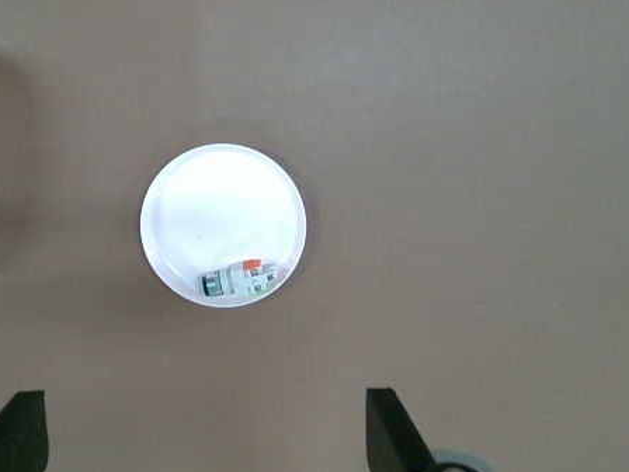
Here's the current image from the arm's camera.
The estimated width of the plate is 184 mm.
Seen from the camera, the plate lies at a depth of 615 mm.
